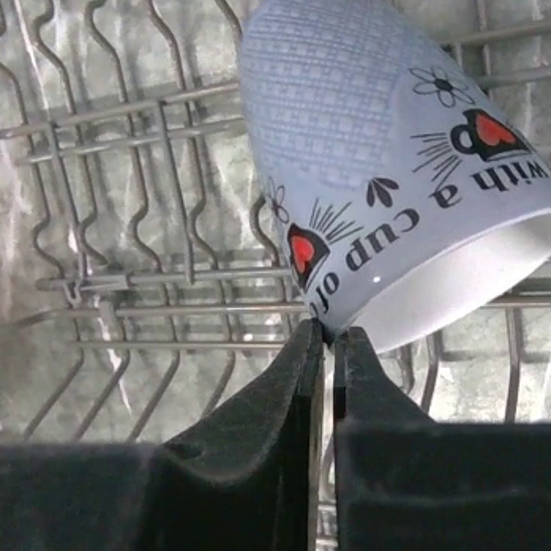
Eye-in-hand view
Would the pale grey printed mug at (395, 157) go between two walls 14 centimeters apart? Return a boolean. True
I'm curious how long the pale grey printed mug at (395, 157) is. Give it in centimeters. 10.3 centimeters.
